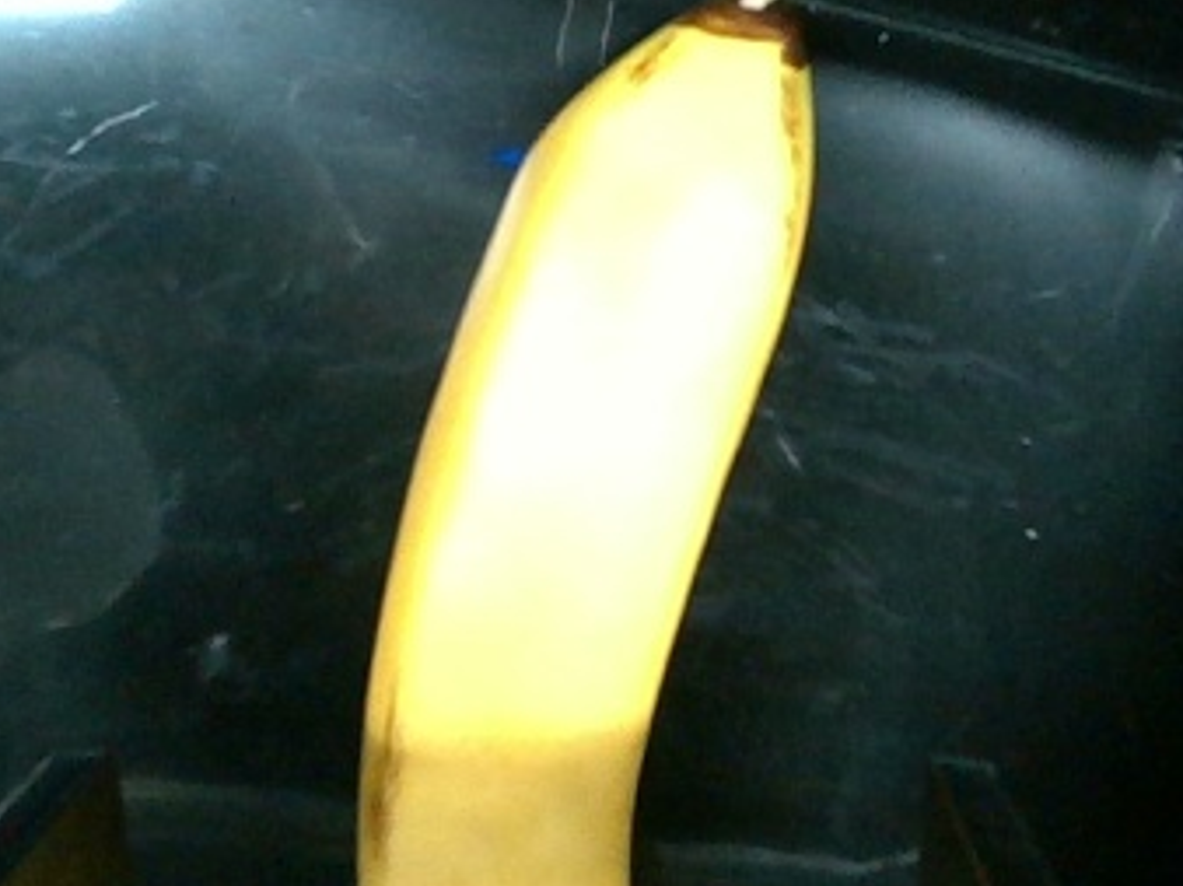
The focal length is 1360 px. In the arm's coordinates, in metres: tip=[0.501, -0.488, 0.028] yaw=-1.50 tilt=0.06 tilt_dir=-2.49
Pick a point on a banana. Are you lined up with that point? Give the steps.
Banana: pixel (621, 316)
Going straight down, the gripper lands at: (521, 836)
Gap right in the picture ≈ 0.013 m
Gap up in the picture ≈ 0.064 m
Picture right, in the arm's axes = (cos(yaw), sin(yaw)) = (cos(-1.50), sin(-1.50)) = (0.071, -0.997)
Picture up, in the arm's axes = (-sin(yaw), cos(yaw)) = (0.997, 0.071)
Move = gap right × picture right + gap up × picture up = 0.013 × (0.071, -0.997) + 0.064 × (0.997, 0.071) = (0.065, -0.008) m
New position = tip + move = (0.501, -0.488) + (0.065, -0.008) = (0.566, -0.496) m
Length of the move = √(0.065² + (-0.008)²) = 0.065 m
Lined up (within 0.02 m)? 0.065 ≥ 0.02, so no
